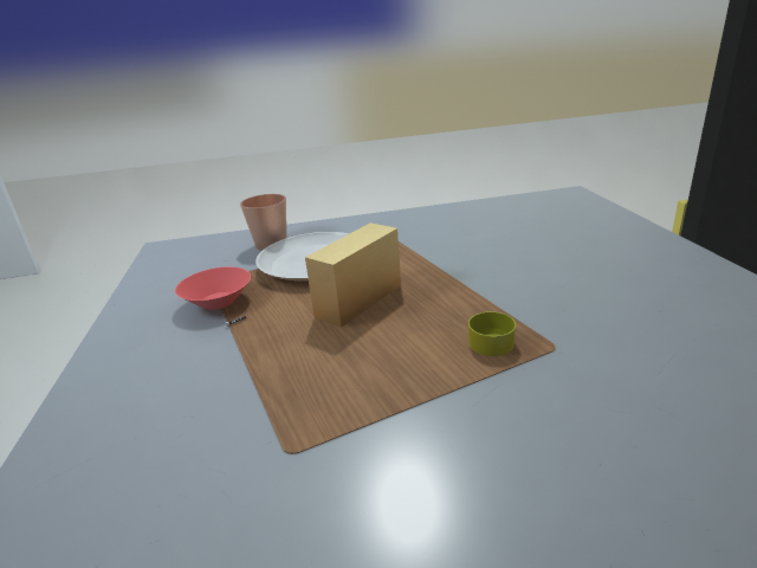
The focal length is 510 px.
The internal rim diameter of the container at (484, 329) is 0.051 meters.
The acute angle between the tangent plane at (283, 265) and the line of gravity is 90°.
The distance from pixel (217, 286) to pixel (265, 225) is 0.163 meters.
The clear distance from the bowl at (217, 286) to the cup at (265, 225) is 0.130 meters.
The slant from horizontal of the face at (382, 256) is 90°.
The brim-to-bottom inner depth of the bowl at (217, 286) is 0.029 meters.
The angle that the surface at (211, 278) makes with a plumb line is 43°.
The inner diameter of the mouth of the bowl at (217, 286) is 0.103 meters.
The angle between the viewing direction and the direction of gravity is 63°.
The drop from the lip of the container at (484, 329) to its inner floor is 0.021 meters.
